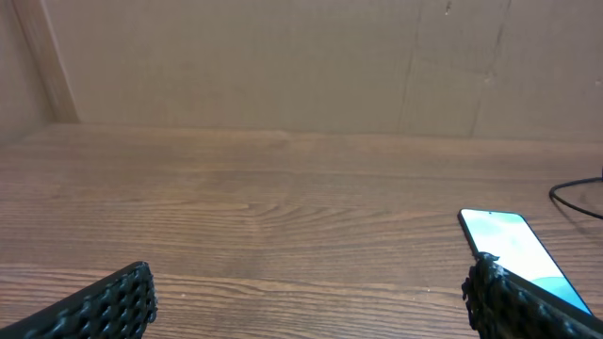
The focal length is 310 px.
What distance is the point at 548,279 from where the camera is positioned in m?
0.294

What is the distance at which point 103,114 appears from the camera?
2.067 ft

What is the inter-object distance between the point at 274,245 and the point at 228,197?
116mm

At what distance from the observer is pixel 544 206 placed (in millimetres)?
411

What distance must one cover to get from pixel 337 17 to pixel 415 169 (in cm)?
29.0

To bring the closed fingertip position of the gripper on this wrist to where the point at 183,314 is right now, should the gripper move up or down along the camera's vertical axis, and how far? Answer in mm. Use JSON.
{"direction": "down", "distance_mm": 94}

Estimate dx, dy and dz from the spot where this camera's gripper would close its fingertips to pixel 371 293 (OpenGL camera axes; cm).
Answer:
(6.7, -8.3, -19.4)

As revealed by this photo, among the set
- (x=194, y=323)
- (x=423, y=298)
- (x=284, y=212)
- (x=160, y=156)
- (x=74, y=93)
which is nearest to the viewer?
(x=194, y=323)

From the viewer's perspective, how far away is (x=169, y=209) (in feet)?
1.295

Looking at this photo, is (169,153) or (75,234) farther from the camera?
(169,153)

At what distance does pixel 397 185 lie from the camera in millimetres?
453

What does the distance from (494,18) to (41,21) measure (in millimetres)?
797

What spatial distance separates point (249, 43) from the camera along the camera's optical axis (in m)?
0.552

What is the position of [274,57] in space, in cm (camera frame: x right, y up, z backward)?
(-5.1, 20.6, -56.2)

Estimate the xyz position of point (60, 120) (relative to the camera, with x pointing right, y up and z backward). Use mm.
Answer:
(-510, 106, -639)

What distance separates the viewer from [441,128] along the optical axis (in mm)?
610

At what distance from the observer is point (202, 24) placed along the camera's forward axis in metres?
0.539

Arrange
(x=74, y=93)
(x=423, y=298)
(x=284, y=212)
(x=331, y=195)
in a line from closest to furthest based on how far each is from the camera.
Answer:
(x=423, y=298)
(x=284, y=212)
(x=331, y=195)
(x=74, y=93)

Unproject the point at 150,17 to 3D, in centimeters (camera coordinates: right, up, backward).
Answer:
(-26.9, 27.0, -53.7)

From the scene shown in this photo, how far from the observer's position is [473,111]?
59.1 centimetres

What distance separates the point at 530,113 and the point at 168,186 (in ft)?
2.186

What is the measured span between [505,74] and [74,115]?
0.853 m

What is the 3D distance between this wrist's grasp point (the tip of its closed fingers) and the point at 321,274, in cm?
22.5

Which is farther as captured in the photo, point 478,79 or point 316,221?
point 478,79

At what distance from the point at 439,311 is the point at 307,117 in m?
0.426

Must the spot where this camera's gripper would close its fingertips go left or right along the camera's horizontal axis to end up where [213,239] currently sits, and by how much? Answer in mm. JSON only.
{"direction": "left", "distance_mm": 101}

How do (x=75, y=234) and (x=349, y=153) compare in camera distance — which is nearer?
(x=75, y=234)
